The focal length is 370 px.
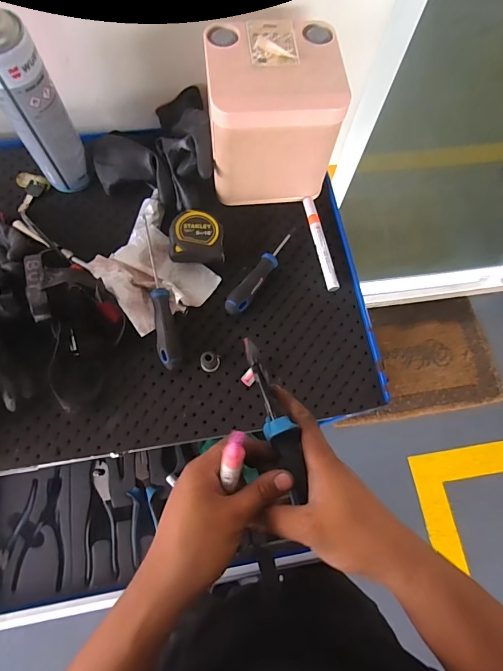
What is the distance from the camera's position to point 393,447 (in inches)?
52.77

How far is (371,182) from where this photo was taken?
4.829 ft

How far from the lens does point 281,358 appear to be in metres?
0.470

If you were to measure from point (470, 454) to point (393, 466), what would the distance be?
27.3cm

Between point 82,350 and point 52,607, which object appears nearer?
point 82,350

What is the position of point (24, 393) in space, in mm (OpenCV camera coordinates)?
(-256, 65, 417)

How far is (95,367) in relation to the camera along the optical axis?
450mm

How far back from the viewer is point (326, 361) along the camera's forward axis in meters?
0.475

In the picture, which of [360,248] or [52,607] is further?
[360,248]

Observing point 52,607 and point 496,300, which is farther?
point 496,300

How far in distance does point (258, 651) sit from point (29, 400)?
0.341m

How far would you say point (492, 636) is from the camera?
0.850 feet

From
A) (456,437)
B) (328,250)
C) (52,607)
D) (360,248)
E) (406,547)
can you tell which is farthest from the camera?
(360,248)

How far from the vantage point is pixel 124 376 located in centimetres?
45.3

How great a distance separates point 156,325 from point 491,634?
16.04 inches

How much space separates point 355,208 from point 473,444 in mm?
990

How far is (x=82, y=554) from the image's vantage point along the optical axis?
1.947 feet

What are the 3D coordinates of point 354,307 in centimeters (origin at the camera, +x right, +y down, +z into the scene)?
(13.9, -3.8, 49.8)

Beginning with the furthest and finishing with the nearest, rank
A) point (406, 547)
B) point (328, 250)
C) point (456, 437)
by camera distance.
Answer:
point (456, 437) → point (328, 250) → point (406, 547)

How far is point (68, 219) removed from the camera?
0.507 meters

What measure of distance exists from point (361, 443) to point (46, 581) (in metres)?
1.044

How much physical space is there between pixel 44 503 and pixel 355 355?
55.6cm

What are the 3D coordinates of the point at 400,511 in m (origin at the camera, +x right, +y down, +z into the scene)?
(0.512, 0.604, 1.275)
